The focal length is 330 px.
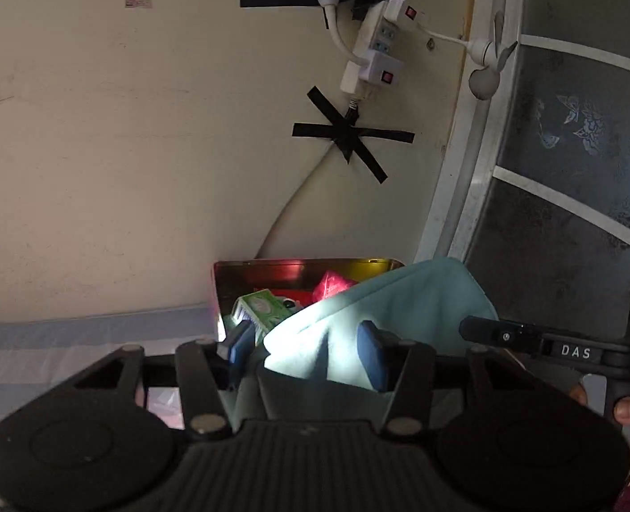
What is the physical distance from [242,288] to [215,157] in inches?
7.34

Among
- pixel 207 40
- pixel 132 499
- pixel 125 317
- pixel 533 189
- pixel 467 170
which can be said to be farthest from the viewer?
pixel 467 170

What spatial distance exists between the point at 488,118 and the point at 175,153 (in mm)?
551

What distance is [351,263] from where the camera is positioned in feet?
1.670

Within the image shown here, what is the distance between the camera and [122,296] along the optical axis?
15.22 inches

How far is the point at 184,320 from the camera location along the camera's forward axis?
15.96 inches

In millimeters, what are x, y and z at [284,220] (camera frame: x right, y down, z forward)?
(-43, -51, 475)

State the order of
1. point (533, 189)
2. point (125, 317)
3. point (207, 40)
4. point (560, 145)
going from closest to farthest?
point (207, 40)
point (125, 317)
point (560, 145)
point (533, 189)

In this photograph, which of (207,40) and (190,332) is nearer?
(207,40)

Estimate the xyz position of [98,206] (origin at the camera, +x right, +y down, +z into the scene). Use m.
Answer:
(-0.251, -0.056, 0.322)

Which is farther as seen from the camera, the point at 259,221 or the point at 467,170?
the point at 467,170

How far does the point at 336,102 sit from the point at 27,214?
0.426 m

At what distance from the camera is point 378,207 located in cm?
56.3

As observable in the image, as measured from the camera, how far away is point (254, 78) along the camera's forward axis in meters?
0.354

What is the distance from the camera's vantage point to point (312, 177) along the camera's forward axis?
466mm

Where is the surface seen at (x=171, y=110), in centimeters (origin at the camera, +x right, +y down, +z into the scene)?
(-16.1, -16.4, 32.1)

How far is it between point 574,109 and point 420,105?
287 mm

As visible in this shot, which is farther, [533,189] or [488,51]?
[533,189]

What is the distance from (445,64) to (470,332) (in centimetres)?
50.5

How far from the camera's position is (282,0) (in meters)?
0.316

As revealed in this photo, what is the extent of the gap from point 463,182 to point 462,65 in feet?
0.768

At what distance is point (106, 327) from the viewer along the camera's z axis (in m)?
0.354

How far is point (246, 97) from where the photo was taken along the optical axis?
361mm
